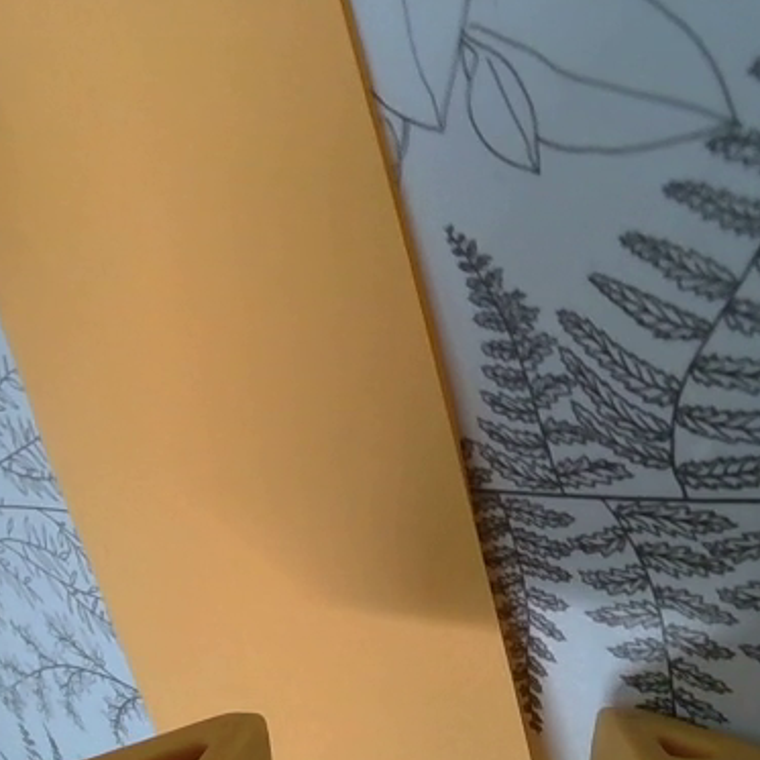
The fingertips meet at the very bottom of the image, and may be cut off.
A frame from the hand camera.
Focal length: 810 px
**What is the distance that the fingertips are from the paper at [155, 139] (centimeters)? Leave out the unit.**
8.3

